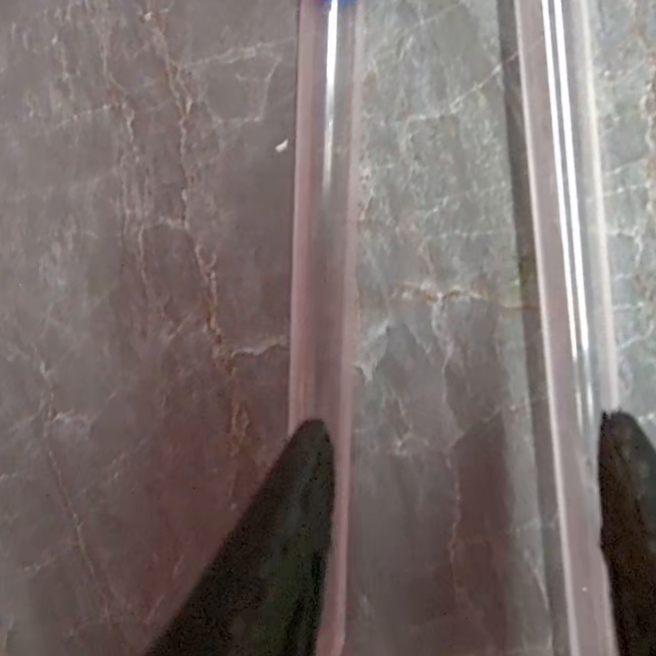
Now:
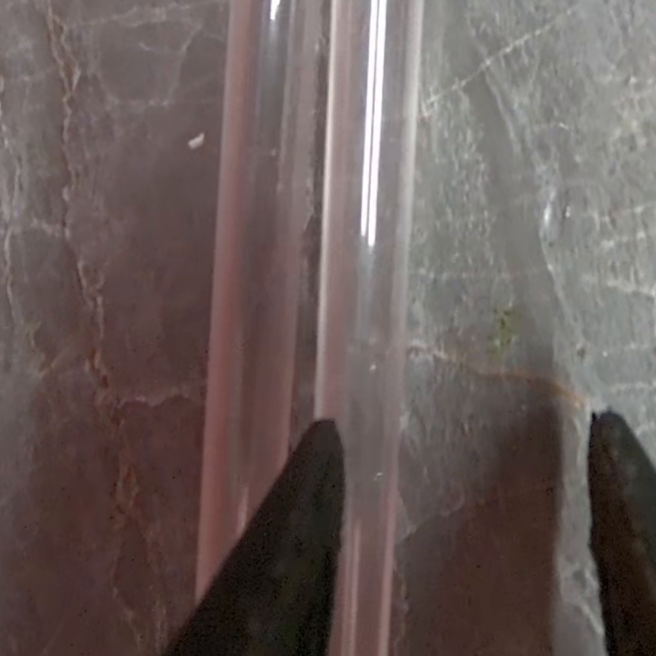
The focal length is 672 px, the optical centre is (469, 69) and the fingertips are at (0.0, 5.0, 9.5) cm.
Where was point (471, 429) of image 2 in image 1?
[502, 351]
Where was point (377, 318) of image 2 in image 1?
[426, 270]
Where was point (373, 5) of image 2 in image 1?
[407, 33]
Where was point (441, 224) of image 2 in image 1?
[469, 195]
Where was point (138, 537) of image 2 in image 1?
[249, 460]
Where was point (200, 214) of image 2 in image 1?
[285, 204]
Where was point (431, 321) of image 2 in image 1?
[466, 270]
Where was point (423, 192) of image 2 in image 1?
[454, 171]
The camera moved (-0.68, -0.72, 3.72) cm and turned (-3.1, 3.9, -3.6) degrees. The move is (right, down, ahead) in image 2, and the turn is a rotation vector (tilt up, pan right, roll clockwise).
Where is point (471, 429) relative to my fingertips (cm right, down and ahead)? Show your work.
Match in image 1: (502, 351)
Lens distortion: small
Without the rotation = (502, 351) rotated by (3.1, -3.9, 3.6) degrees = (440, 309)
Shift in y = 309 − 429 = -120 px
Pixels from centre = 309 − 69 = 240 px
Depth = (focal length × move down − pixels from centre × move ahead) ÷ shift = (672 × (-0.72) − 240 × 3.72) ÷ (-120) = (-483.84 − 892.8) ÷ (-120) = -1376.64 ÷ (-120) = 11.5 cm
Right of the camera ≈ 0.0 cm
Down from the camera ≈ 5.8 cm
Offset = (right, down, depth) − fingertips = (0.0, 5.8, 11.5) − (0.0, 5.0, 9.5) = (0.0, 0.8, 2.0) cm
Between the fingers? maybe
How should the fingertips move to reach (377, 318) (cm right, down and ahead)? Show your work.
Match in image 1: (426, 270)
Lens distortion: small
Without the rotation = (426, 270) rotated by (3.1, -3.9, 3.6) degrees = (369, 228)
Shift in y = 228 − 318 = -90 px
Pixels from centre = 228 − 69 = 159 px
Depth = (focal length × move down − pixels from centre × move ahead) ÷ shift = (672 × (-0.72) − 159 × 3.72) ÷ (-90) = (-483.84 − 591.48) ÷ (-90) = -1075.32 ÷ (-90) = 11.9 cm
Right of the camera ≈ -1.6 cm
Down from the camera ≈ 4.2 cm
Offset = (right, down, depth) − fingertips = (-1.6, 4.2, 11.9) − (0.0, 5.0, 9.5) = (-1.6, -0.8, 2.4) cm
Between the fingers? no
